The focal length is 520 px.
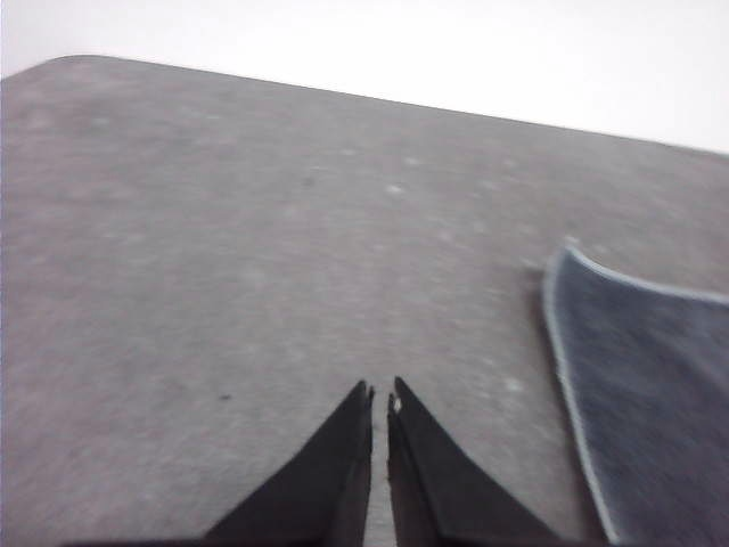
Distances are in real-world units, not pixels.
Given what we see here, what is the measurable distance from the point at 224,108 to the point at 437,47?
28.0 cm

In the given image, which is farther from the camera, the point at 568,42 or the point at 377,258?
the point at 568,42

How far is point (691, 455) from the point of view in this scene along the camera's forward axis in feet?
0.864

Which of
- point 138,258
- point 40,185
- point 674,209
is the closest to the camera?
point 138,258

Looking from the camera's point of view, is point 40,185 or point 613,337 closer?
point 613,337

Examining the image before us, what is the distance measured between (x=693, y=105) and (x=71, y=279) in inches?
29.58

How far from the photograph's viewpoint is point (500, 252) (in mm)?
411

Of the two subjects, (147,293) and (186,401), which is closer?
(186,401)

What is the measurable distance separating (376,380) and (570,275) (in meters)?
0.197

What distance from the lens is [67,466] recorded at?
21.1 centimetres

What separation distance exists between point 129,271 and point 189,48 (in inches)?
18.06

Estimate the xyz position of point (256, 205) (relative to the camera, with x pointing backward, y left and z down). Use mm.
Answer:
(-410, 97, -53)

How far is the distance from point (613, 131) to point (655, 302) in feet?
1.372

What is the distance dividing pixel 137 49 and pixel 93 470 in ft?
2.021

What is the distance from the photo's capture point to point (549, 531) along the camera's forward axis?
70mm

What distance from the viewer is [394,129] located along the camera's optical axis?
61.1 cm

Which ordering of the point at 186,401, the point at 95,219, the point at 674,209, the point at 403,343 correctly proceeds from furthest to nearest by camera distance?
the point at 674,209
the point at 95,219
the point at 403,343
the point at 186,401

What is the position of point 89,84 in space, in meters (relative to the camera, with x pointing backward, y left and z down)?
(-0.573, 0.319, -0.207)

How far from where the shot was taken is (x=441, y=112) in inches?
27.31

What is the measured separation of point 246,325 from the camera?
0.296 meters

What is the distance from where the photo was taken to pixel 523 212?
18.75 inches

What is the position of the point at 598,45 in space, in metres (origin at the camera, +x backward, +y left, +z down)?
(-0.657, -0.277, -0.287)

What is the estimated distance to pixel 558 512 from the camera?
9.00 inches
